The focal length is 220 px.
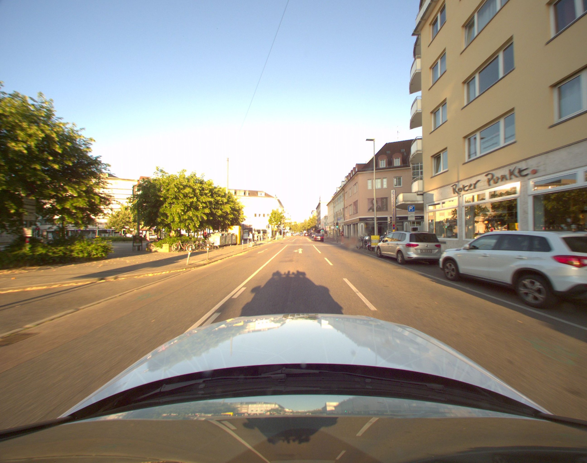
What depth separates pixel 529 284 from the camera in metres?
4.68

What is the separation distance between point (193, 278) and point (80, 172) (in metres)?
9.41

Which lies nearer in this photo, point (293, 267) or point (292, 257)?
point (293, 267)

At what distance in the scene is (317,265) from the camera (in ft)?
32.6

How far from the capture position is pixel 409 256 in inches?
399

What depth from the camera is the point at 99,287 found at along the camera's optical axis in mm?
6762

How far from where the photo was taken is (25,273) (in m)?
8.28

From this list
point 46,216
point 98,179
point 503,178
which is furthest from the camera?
point 98,179

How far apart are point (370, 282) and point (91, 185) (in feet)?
47.0

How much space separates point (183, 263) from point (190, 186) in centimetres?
1005

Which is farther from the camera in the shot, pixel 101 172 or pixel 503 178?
pixel 101 172

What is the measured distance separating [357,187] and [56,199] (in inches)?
1364

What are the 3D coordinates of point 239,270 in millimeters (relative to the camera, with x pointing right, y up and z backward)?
(-2417, -1642, -9120)

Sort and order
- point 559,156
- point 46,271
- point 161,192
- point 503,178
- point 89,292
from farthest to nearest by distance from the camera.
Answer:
point 161,192
point 503,178
point 46,271
point 559,156
point 89,292

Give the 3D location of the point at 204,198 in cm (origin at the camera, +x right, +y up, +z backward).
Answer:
(-844, 285, -1996)

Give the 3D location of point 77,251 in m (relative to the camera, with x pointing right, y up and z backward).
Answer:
(-11.35, -1.08, -11.32)

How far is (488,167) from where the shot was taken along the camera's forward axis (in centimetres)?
1088

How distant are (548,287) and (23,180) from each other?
18.0 metres

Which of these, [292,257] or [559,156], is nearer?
[559,156]

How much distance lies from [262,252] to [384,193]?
23.8 metres

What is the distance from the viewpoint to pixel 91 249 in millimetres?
11850

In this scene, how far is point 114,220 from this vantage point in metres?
37.0

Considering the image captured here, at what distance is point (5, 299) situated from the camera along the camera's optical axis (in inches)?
211
